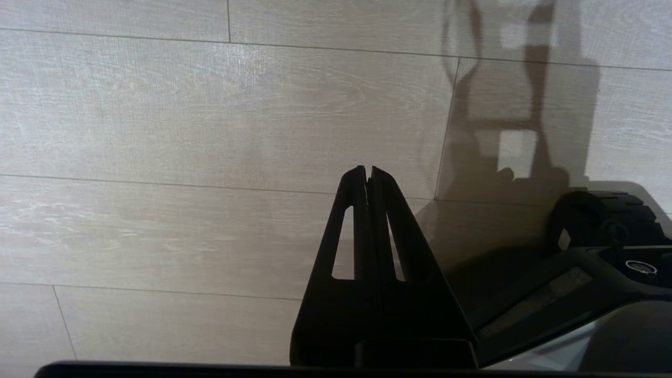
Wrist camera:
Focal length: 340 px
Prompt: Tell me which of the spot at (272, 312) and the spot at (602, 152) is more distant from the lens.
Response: The spot at (272, 312).

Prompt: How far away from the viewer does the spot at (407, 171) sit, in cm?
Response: 48.2 cm.

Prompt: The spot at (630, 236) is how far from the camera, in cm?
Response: 36.1 cm.

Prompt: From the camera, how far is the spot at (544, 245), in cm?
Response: 52.2 cm.

